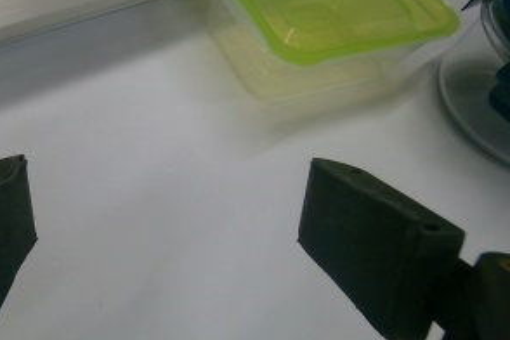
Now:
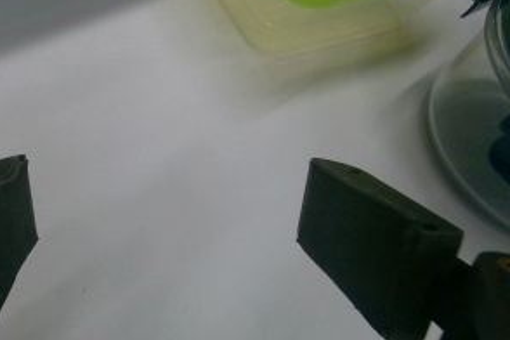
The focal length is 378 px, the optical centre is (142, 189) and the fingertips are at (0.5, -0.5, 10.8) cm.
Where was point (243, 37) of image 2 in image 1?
[242, 83]
